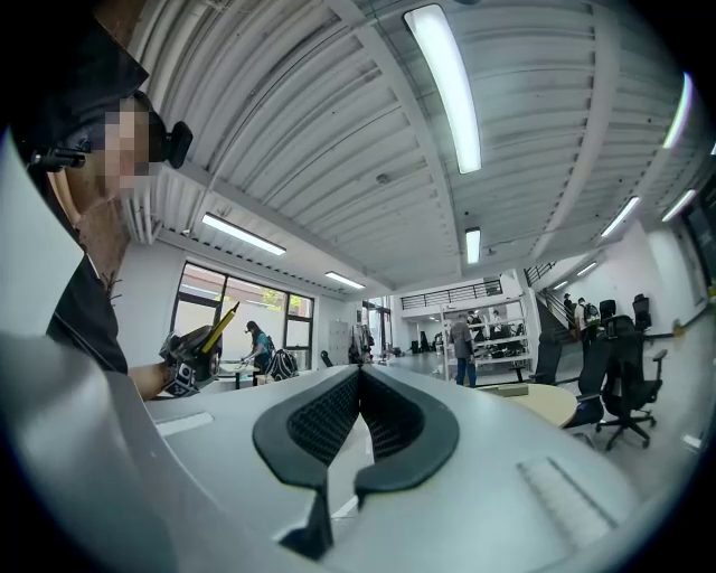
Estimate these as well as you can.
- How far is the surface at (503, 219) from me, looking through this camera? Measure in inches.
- 83.6 inches
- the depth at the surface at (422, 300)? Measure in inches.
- 241.4 inches
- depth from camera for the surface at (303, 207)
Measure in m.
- 2.022 meters
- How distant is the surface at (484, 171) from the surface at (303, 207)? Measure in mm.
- 2211 millimeters
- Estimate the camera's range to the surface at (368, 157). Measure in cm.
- 139.8 centimeters
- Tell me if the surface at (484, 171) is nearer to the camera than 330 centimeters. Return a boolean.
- true
